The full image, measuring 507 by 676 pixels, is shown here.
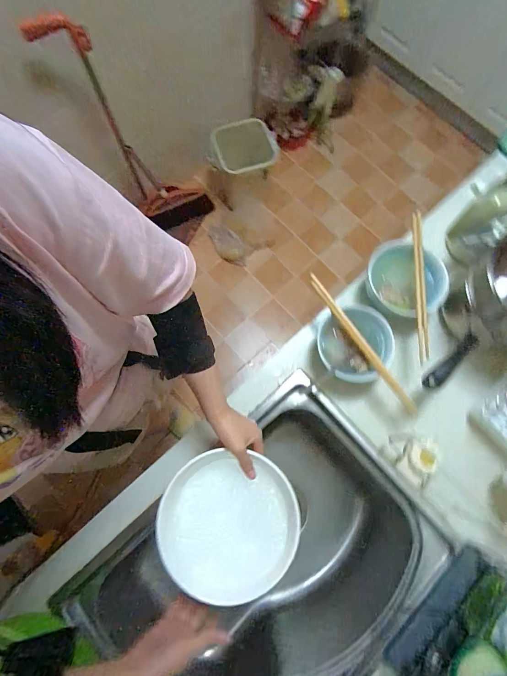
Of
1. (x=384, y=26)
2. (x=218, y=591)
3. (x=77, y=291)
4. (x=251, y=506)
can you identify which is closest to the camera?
(x=77, y=291)

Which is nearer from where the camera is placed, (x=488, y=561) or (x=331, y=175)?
(x=488, y=561)

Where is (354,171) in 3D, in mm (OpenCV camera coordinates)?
(475, -783, 1518)

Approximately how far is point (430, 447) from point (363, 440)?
0.113 metres

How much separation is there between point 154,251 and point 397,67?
5.407ft

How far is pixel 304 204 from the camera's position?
160.2 centimetres

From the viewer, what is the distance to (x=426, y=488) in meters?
0.570

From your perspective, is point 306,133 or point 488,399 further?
point 306,133

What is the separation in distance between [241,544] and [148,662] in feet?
0.530

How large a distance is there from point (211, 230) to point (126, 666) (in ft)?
4.512

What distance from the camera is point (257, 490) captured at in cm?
50.5

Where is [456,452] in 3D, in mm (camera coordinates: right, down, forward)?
(376, 212, 597)

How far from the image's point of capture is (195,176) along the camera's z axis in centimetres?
135.5

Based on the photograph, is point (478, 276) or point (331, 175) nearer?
point (478, 276)

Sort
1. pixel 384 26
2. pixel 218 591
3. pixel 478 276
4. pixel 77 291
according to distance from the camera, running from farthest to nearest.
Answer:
pixel 384 26
pixel 478 276
pixel 218 591
pixel 77 291

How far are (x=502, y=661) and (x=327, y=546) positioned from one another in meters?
0.366

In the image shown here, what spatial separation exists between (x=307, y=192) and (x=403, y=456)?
1.355 m

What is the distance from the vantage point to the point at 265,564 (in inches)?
17.94

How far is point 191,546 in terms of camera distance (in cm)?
46.4

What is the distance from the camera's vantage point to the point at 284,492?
502 millimetres

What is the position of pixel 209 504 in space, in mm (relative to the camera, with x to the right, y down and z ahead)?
(-68, 256, 496)

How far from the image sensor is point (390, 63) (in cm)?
133.5

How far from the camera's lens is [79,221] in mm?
240
